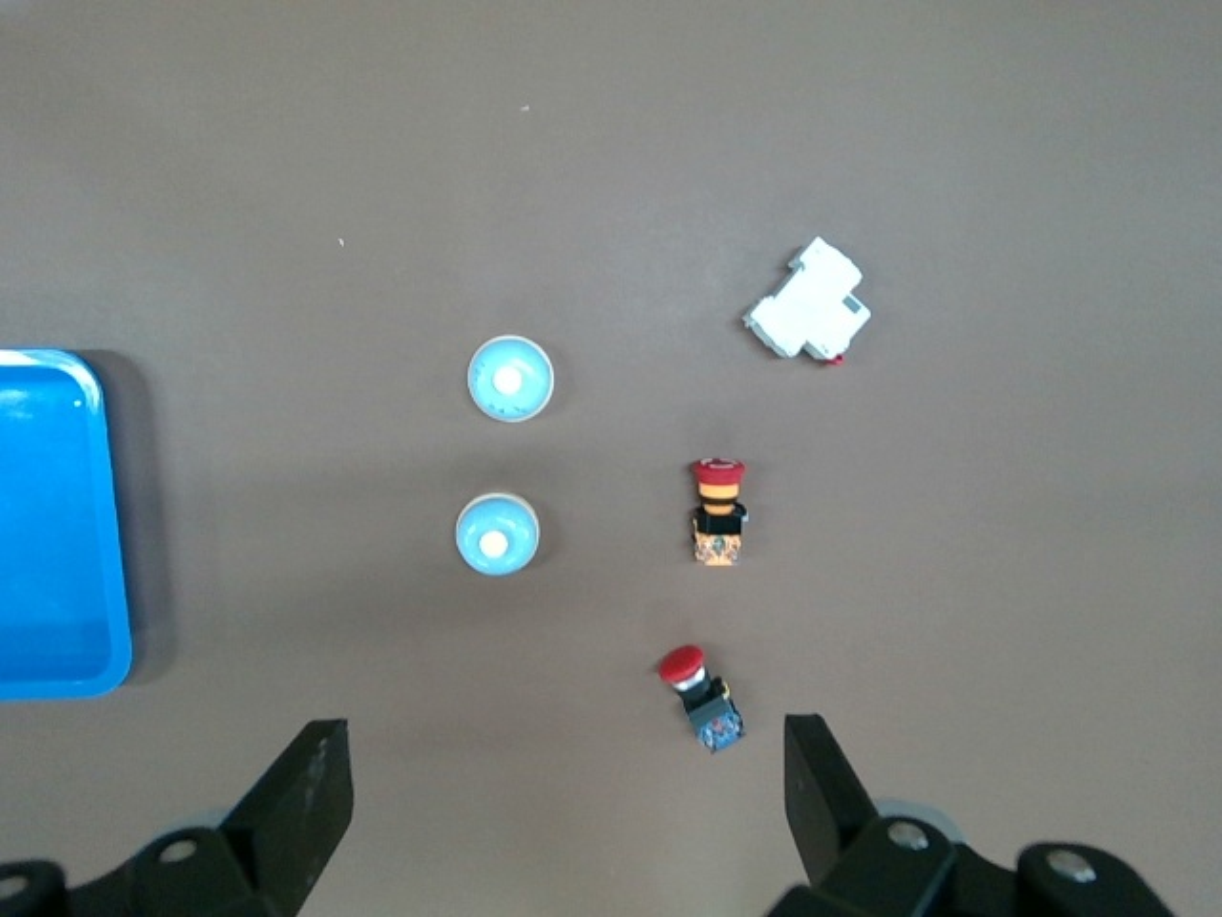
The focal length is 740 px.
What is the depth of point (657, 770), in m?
0.607
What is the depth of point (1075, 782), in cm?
61.3
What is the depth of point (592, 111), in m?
0.537
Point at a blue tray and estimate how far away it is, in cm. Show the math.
Pixel: (65, 629)
Endpoints: (65, 354), (65, 698)
Size in the image = 698 - 354 = 344 px
Actual size ≈ 25.8 cm
Distance = focal length · actual size / size in the image = 740 · 25.8 / 344 = 55.5 cm
